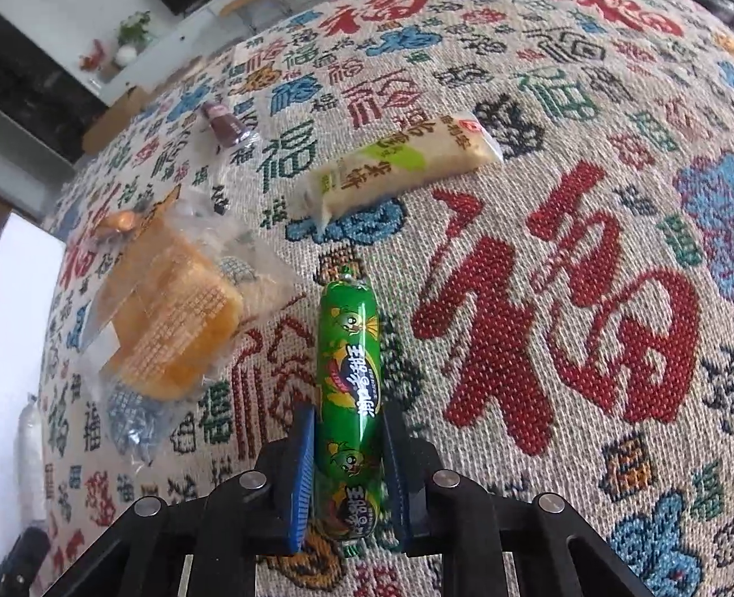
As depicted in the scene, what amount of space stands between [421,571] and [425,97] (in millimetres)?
231

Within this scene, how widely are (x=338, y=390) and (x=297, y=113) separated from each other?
200 mm

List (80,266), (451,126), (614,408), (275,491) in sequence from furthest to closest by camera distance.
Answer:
1. (80,266)
2. (451,126)
3. (614,408)
4. (275,491)

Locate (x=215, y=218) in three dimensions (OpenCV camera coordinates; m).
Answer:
(-0.097, -0.053, 0.207)

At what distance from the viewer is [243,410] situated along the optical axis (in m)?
0.145

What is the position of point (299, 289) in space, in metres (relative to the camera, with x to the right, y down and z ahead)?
(-0.031, -0.004, 0.158)

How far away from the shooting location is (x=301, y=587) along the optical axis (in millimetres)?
103

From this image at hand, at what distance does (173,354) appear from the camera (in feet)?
0.406

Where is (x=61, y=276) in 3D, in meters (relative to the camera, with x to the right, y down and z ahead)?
(-0.365, -0.035, 0.303)

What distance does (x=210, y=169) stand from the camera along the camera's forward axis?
237 mm

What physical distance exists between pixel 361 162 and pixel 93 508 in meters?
0.283

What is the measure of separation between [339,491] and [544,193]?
0.468 feet

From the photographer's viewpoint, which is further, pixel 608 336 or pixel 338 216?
pixel 338 216

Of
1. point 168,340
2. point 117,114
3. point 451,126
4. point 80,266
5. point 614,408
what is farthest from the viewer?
point 117,114

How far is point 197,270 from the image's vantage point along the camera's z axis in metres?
0.131

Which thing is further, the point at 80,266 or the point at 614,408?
the point at 80,266

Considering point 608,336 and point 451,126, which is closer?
point 608,336

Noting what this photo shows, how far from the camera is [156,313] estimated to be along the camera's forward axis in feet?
0.409

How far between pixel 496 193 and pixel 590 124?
0.256 ft

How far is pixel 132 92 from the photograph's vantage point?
1835 millimetres

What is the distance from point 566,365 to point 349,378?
0.077 meters

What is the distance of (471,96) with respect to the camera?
0.171 meters

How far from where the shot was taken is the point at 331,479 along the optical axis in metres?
0.098
